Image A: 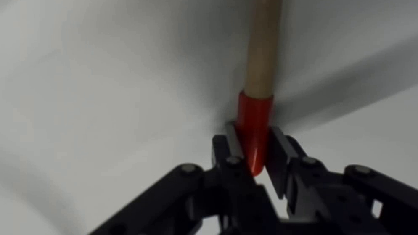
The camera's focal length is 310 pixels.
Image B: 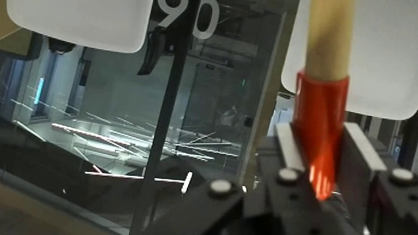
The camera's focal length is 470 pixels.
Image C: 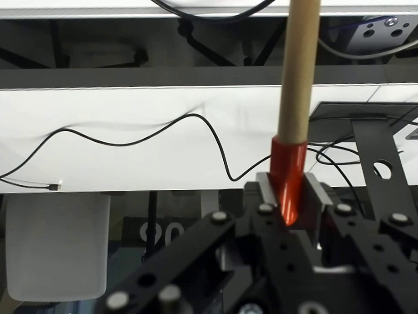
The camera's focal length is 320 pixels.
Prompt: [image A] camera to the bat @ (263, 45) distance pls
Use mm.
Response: 141 mm

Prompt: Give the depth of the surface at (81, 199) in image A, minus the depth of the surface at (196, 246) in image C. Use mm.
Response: 111 mm

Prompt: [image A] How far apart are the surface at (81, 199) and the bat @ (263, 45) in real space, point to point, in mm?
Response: 163 mm

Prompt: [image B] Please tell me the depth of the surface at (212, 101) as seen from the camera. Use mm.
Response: 5282 mm

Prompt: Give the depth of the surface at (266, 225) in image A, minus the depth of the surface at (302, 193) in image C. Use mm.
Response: -74 mm

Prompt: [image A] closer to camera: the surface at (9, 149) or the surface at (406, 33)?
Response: The surface at (406, 33)

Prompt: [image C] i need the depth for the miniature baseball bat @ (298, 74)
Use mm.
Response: 148 mm

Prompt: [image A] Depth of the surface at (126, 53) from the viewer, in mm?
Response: 155 mm

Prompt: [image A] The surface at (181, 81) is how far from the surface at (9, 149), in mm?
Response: 123 mm

